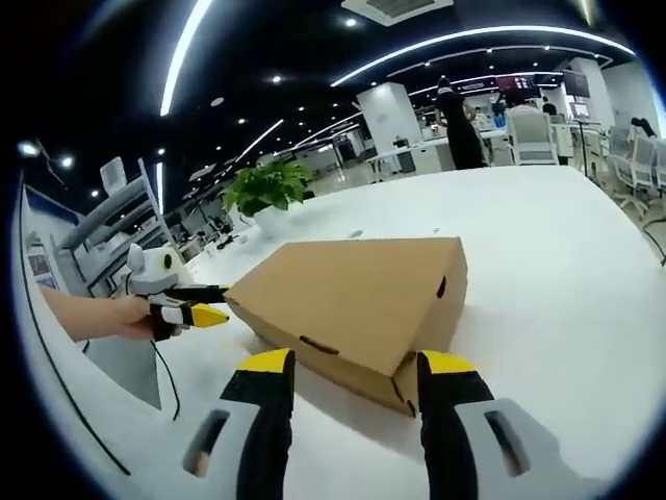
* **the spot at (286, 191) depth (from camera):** 0.796m
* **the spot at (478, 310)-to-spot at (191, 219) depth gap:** 4.483m
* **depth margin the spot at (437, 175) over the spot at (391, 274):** 0.660m
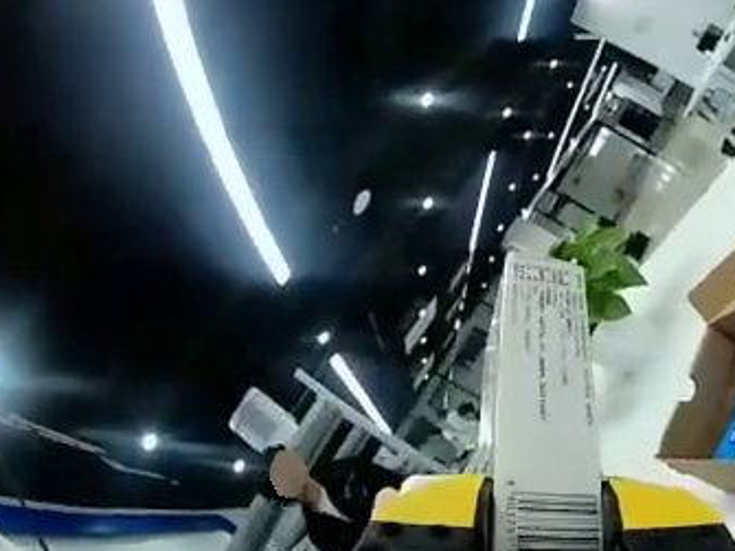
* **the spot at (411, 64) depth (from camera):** 3.210m
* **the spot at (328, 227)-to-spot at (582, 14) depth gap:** 0.863m
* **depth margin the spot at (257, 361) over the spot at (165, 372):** 0.861m
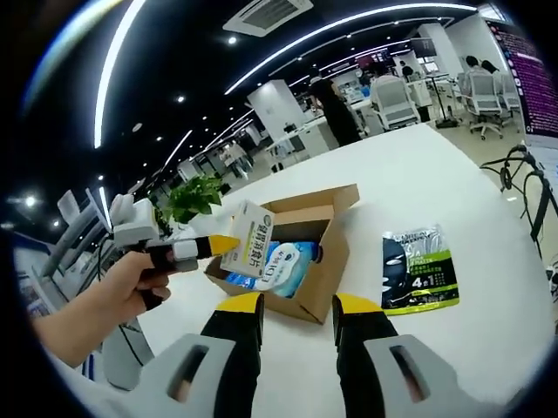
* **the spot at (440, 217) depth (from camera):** 0.271m
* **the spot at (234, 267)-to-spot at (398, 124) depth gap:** 1.524m
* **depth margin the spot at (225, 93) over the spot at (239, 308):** 3.477m
